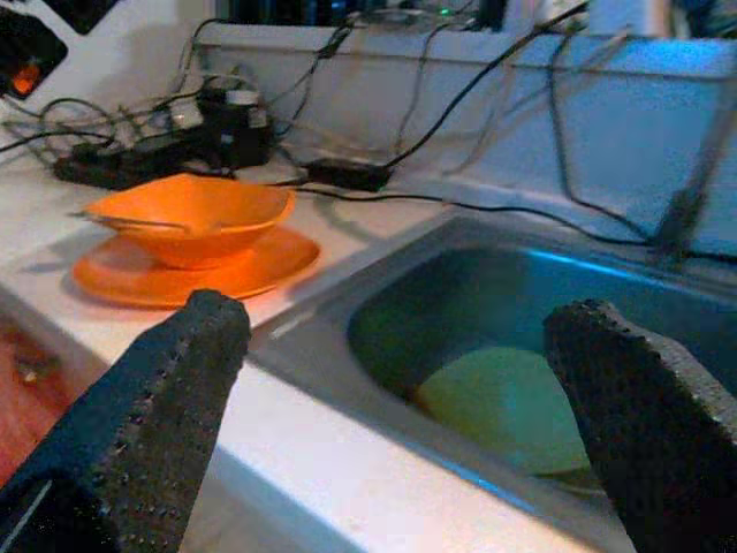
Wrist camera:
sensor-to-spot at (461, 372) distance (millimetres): 567
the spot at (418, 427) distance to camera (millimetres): 282
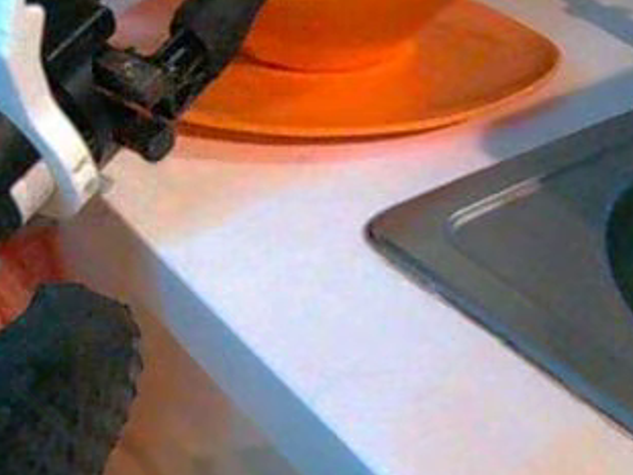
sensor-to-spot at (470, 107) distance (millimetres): 353
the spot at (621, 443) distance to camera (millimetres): 216
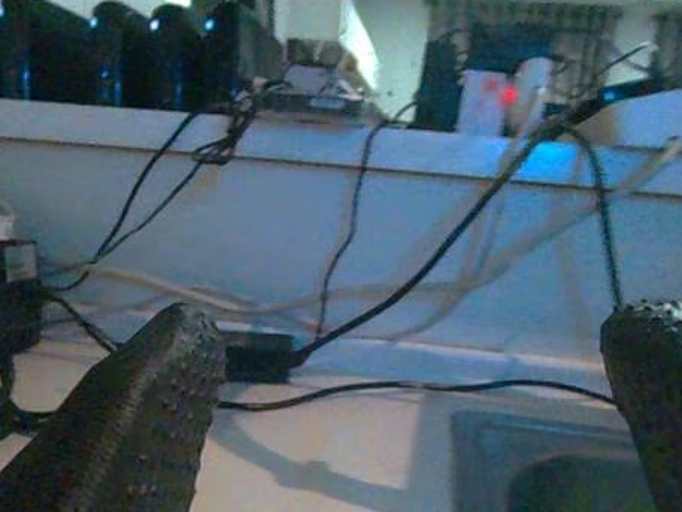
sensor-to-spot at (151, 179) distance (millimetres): 567
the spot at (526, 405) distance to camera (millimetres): 513
